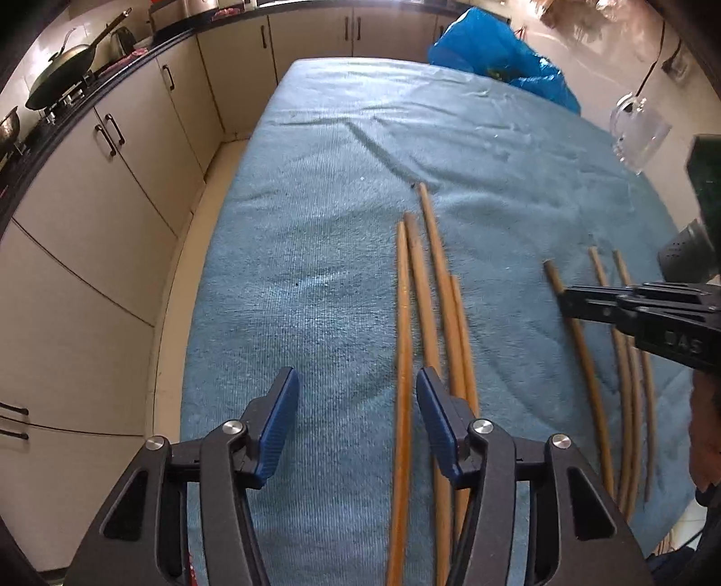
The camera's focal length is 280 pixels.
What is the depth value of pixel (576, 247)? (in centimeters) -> 18 centimeters
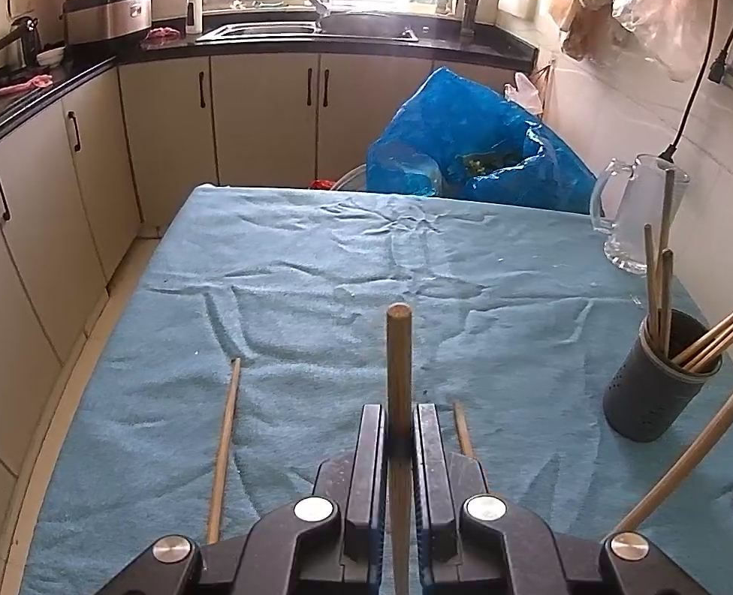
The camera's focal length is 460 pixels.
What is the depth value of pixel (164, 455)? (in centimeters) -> 32 centimeters
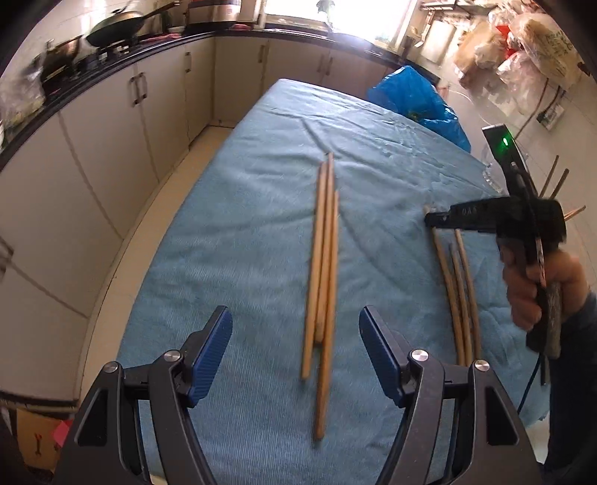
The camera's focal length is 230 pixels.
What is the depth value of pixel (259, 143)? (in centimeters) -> 28 centimeters
